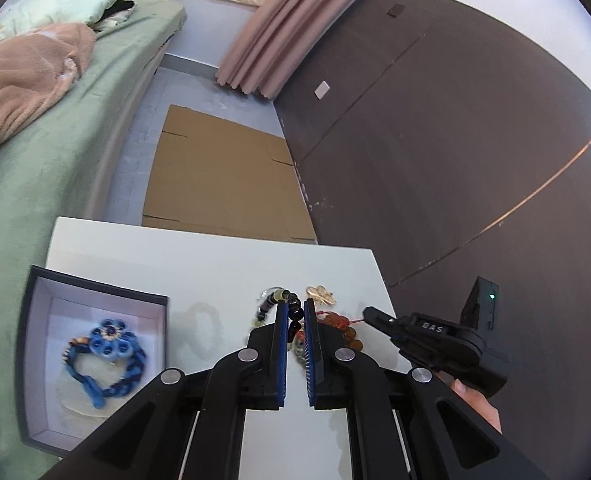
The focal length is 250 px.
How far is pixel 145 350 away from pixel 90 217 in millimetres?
332

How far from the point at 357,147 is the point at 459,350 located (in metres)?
0.907

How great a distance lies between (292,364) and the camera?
0.235 metres

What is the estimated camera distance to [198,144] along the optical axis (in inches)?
38.08

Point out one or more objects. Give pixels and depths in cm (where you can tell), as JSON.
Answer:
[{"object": "dark beaded bracelet", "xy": [293, 305]}, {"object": "dark wall", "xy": [456, 125], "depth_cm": 60.5}, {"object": "brown beaded bracelet", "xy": [344, 329]}, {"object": "white table", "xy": [212, 268], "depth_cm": 24.1}, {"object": "dark box", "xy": [37, 349]}, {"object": "gold brooch", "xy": [321, 294], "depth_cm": 30.0}]

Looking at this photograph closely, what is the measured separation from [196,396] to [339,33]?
163.6 centimetres

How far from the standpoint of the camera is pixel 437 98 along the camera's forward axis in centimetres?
65.4

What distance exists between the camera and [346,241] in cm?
94.4

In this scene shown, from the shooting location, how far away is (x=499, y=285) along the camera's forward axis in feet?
1.585

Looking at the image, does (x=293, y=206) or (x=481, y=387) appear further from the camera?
(x=293, y=206)

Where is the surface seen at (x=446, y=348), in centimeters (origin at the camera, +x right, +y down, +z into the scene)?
(13.7, 9.8, 18.1)

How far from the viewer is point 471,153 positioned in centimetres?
56.9

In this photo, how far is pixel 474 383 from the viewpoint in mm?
154

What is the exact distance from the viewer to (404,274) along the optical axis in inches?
28.78

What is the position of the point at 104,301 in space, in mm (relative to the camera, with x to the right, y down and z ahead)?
(-136, 44, 136)

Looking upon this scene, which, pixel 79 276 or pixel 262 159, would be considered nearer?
pixel 79 276

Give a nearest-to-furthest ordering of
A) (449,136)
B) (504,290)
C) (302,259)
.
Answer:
(302,259), (504,290), (449,136)

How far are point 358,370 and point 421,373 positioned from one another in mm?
22
